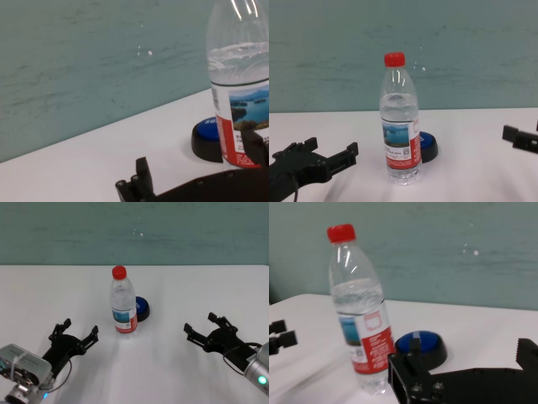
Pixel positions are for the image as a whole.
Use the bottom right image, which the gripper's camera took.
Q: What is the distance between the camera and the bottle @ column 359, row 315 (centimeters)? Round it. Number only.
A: 31
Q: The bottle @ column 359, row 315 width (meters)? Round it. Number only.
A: 0.06
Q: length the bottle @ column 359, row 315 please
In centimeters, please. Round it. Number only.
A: 22
